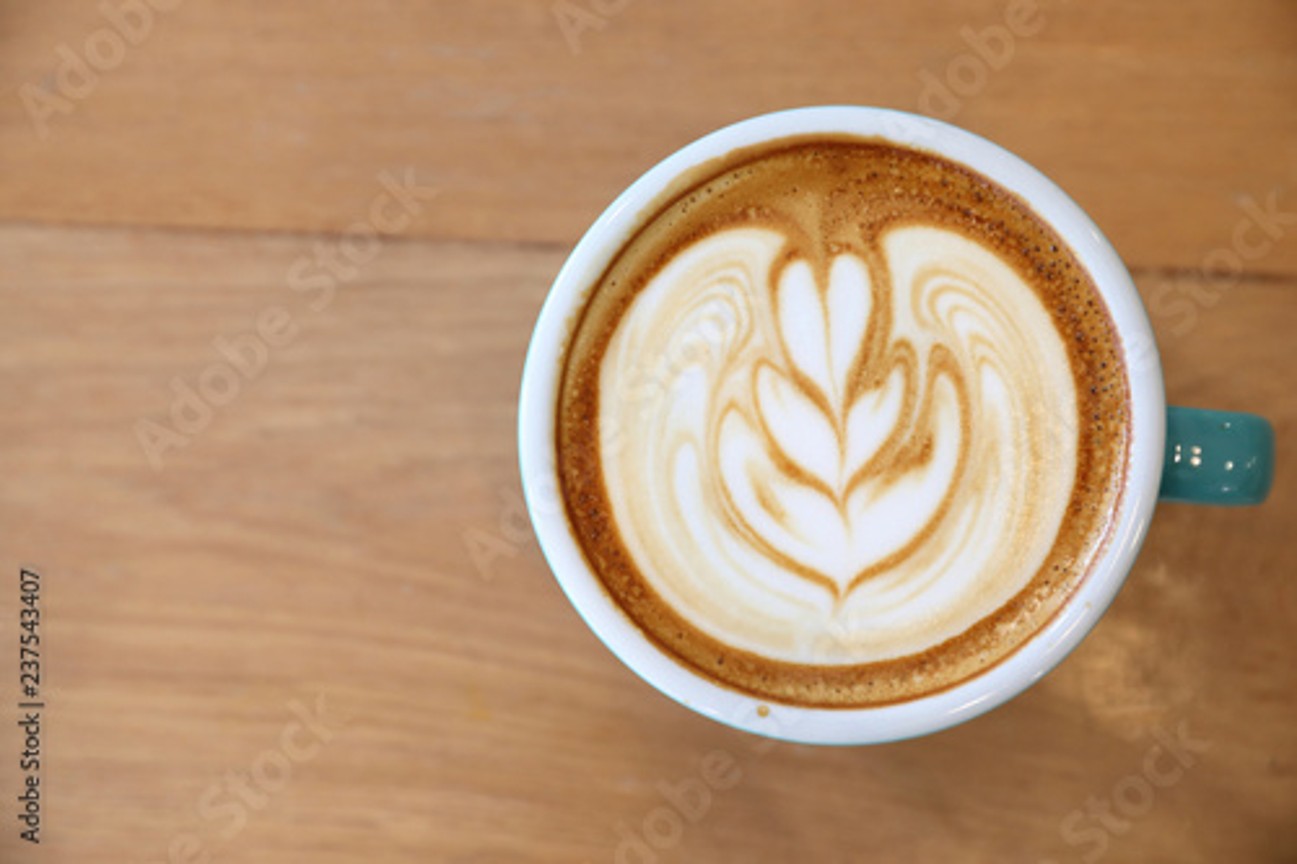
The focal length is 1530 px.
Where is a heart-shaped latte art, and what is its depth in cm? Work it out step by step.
Position in the image: (839, 439)
Endpoints: (600, 434), (1072, 439)
Size in pixels = √((1072 - 600)² + (439 - 434)²) = 472 px
True size ≈ 7.7 cm
Distance from the camera = focal length × true size / size in pixels = 1530 × 7.7 / 472 = 25.0 cm
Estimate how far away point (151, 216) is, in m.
0.29
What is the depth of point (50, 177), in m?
0.29
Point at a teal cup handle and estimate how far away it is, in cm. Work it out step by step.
Position in the image: (1217, 457)
Endpoints: (1166, 455), (1272, 463)
Size in pixels = √((1272 - 1166)² + (463 - 455)²) = 106 px
True size ≈ 1.7 cm
Distance from the camera = focal length × true size / size in pixels = 1530 × 1.7 / 106 = 24.5 cm
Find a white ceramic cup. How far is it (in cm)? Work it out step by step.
Position in the image: (909, 709)
Endpoints: (530, 512), (1158, 361)
Size in pixels = √((1158 - 530)² + (512 - 361)²) = 646 px
True size ≈ 10.1 cm
Distance from the camera = focal length × true size / size in pixels = 1530 × 10.1 / 646 = 23.9 cm
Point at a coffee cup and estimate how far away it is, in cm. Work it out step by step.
Position in the image: (852, 429)
Endpoints: (520, 413), (1272, 444)
Size in pixels = √((1272 - 520)² + (444 - 413)²) = 753 px
True size ≈ 12.2 cm
Distance from the camera = focal length × true size / size in pixels = 1530 × 12.2 / 753 = 24.8 cm
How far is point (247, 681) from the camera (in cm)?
28.7
